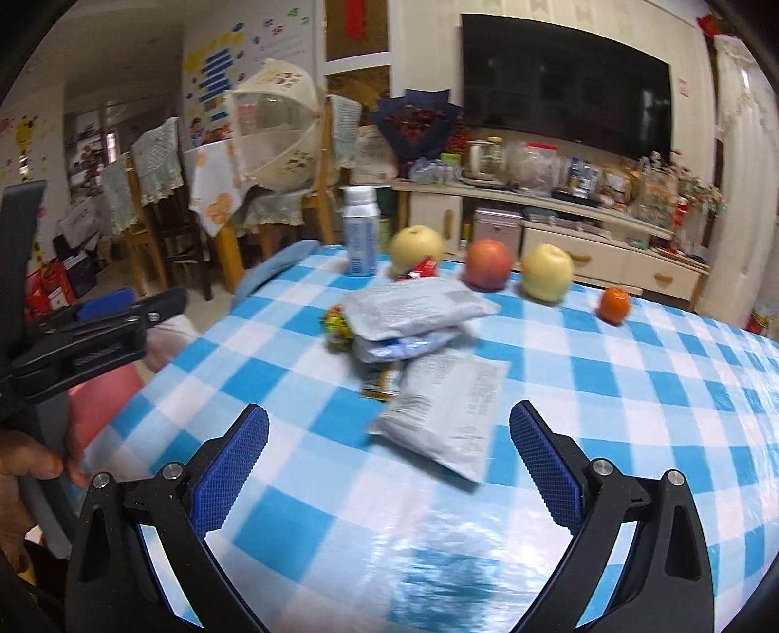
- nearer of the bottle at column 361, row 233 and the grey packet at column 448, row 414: grey packet
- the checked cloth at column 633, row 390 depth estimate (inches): 9.3
